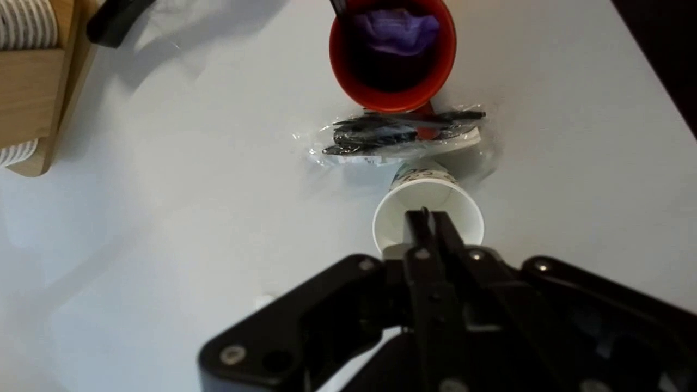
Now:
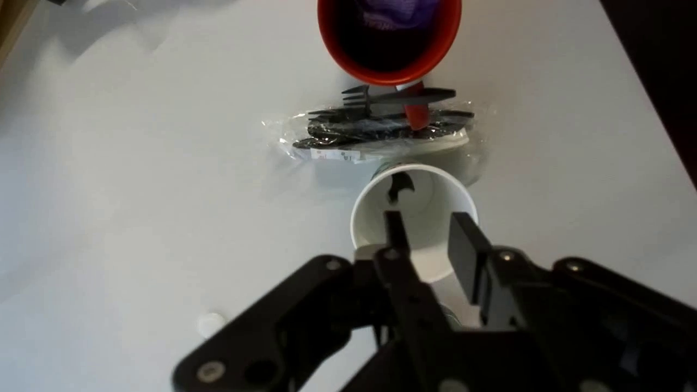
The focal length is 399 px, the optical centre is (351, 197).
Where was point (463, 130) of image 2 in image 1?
[475, 130]
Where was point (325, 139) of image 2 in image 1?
[349, 148]
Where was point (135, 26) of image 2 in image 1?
[179, 59]
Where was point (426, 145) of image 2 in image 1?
[440, 147]
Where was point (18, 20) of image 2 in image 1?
[85, 64]
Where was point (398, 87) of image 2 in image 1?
[406, 111]
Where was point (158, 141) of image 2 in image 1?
[207, 156]
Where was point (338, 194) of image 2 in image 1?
[364, 192]
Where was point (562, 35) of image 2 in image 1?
[569, 33]
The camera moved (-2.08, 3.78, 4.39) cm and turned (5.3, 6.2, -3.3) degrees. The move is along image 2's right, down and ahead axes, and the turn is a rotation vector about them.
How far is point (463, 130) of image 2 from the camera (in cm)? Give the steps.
Same point in image 1: (475, 130)
Lens distortion: small
Corrected for the turn = (475, 130) rotated by (-5.3, -6.2, 3.3) degrees = (430, 175)
Shift in y = 175 − 130 = 45 px
Pixels from centre = 175 − 197 = -22 px
Depth = (focal length × move down − pixels from centre × move ahead) / shift = (399 × 3.78 − (-22) × 4.39) / 45 = (1508.22 − (-96.58)) / 45 = 1604.8 / 45 = 35.7 cm
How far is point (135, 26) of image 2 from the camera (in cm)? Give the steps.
Same point in image 1: (179, 59)
Lens distortion: small
Corrected for the turn = (179, 59) rotated by (-5.3, -6.2, 3.3) degrees = (139, 82)
Shift in y = 82 − 26 = 56 px
Pixels from centre = 82 − 197 = -115 px
Depth = (focal length × move down − pixels from centre × move ahead) / shift = (399 × 3.78 − (-115) × 4.39) / 56 = (1508.22 − (-504.85)) / 56 = 2013.07 / 56 = 35.9 cm
